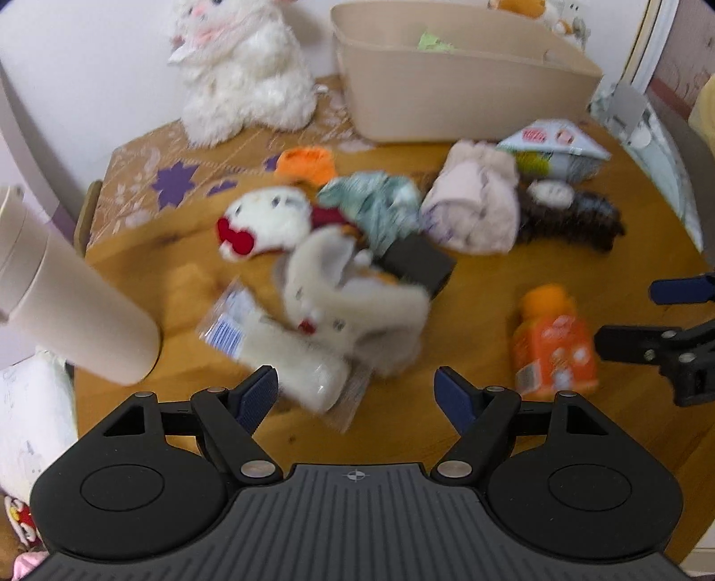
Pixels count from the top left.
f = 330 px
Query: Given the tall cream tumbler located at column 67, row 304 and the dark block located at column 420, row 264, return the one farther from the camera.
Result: dark block
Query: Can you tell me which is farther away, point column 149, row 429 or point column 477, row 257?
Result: point column 477, row 257
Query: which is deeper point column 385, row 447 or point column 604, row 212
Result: point column 604, row 212
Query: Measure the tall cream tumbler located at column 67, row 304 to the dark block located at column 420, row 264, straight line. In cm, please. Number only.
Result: 22.9
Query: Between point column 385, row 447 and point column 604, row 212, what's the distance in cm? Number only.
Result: 27.7
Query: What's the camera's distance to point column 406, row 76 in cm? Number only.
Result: 23.0
